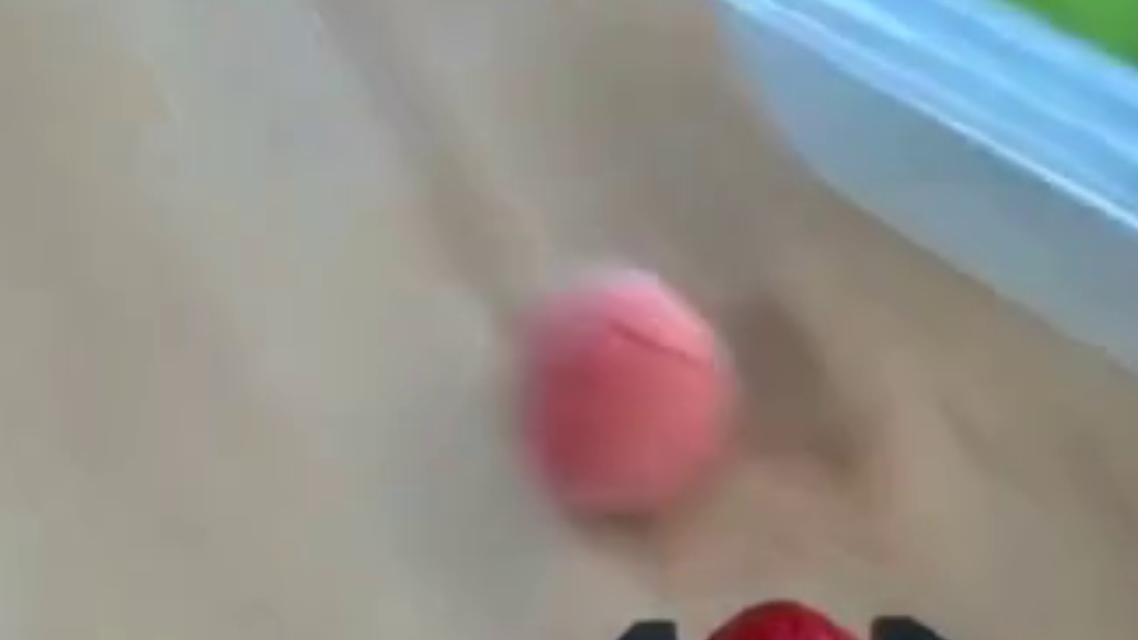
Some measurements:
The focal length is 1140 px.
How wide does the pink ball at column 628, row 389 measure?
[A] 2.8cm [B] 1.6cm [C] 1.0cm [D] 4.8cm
A
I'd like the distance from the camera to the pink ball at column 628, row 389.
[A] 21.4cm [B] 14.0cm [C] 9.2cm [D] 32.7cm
B
